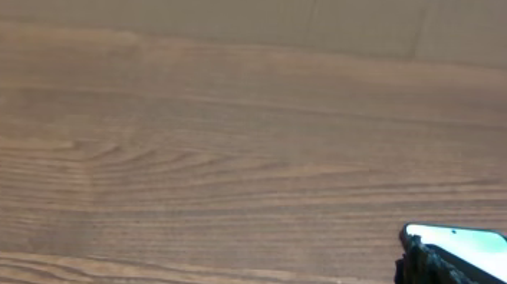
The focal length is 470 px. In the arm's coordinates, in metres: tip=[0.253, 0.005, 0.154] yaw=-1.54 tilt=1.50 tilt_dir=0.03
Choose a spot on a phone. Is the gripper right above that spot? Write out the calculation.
Phone: at (480, 247)
Where the gripper would land: below the image
Gap right in the image: about 0.221 m
Gap up in the image: about 0.162 m
Image right, in the arm's axes = (cos(yaw), sin(yaw)) = (cos(-1.54), sin(-1.54)) = (0.031, -1.000)
Image up, in the arm's axes = (-sin(yaw), cos(yaw)) = (1.000, 0.031)
Move = gap right * image right + gap up * image up = 0.221 * (0.031, -1.000) + 0.162 * (1.000, 0.031) = (0.169, -0.216) m
Goal = tip + move = (0.253, 0.005) + (0.169, -0.216) = (0.422, -0.211) m
Distance to move = sqrt(0.169^2 + (-0.216)^2) = 0.274 m
Lined up (within 0.02 m)? 0.274 >= 0.02, so no
